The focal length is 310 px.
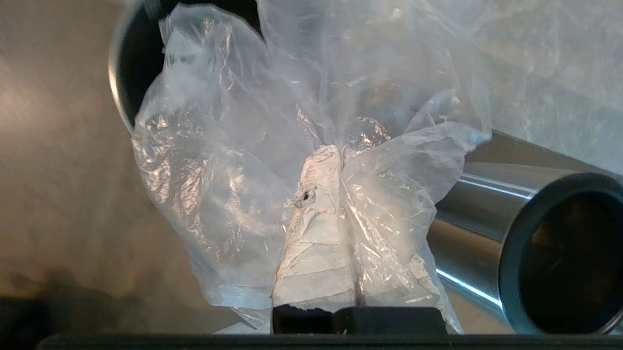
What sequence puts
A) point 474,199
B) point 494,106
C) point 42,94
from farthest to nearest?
point 494,106 → point 42,94 → point 474,199

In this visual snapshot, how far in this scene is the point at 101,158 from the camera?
51.9 centimetres

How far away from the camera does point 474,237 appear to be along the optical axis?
37.7cm

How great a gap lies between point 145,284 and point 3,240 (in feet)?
0.731

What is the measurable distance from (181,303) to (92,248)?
0.585 ft

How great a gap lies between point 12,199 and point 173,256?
0.260 meters

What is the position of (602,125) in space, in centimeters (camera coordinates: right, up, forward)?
(77.5, 13.3, 82.6)

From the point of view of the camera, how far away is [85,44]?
50.5cm

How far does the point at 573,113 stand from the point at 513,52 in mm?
245

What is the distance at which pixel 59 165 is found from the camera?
1.655ft

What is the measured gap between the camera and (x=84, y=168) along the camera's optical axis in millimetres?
514

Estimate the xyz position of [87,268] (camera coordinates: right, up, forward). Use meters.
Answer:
(-0.381, -0.159, 0.523)

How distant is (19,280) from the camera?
19.77 inches

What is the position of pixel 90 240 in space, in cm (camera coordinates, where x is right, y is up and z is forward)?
(-37.4, -11.0, 52.1)

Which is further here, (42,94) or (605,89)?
(605,89)

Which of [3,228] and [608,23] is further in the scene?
[608,23]

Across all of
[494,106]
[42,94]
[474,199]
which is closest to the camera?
[474,199]

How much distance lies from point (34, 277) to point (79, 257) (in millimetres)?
72

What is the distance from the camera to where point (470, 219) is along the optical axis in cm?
38.5

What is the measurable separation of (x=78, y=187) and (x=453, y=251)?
587mm

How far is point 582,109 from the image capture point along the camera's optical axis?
31.49 inches

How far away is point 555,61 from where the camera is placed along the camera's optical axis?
0.767 metres

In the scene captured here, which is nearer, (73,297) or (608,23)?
(73,297)
